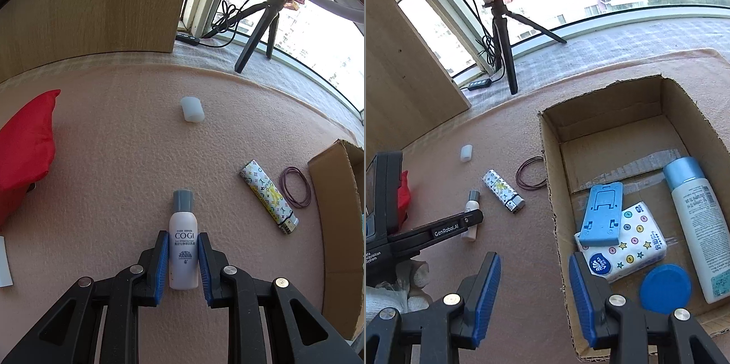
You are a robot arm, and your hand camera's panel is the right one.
> please estimate depth for the tissue pack located at (633, 246)
[1] 5.3 centimeters
[2] 11.6 centimeters
[3] 7.9 centimeters
[4] 17.2 centimeters
4
> between the cardboard box located at (647, 121) and point (600, 84) which is further from camera
[1] the cardboard box located at (647, 121)
[2] point (600, 84)
2
> Need to know the nearer one: the blue stand located at (602, 216) or point (458, 327).
[1] point (458, 327)
[2] the blue stand located at (602, 216)
1
> depth from camera for the white lotion bottle located at (700, 228)
[1] 15.7 centimeters
[2] 33.3 centimeters
1
> Let me know the depth of the blue lid located at (665, 289).
[1] 15.5 centimeters
[2] 8.1 centimeters
1
> Range to point (630, 133)?
[1] 26.2 centimeters
[2] 56.8 centimeters
1
> Check whether the distance from the camera to point (455, 192) is below 50 centimeters.
[1] Yes
[2] No
1
